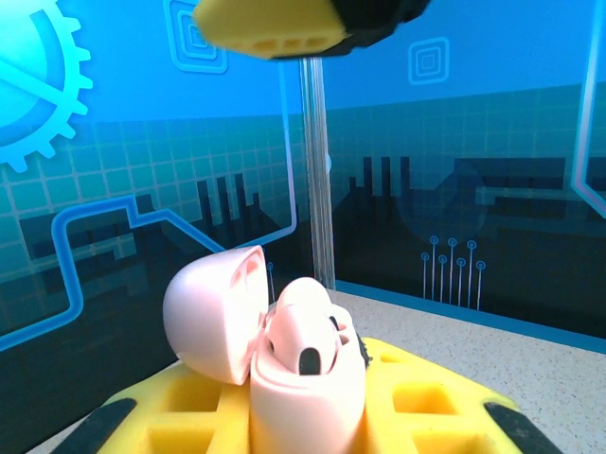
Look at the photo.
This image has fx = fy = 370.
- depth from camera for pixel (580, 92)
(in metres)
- 0.550 metres
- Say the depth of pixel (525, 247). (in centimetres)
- 65.1 centimetres
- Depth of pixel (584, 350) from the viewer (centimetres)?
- 57.2 centimetres
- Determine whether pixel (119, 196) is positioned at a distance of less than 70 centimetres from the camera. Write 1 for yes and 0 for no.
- 1
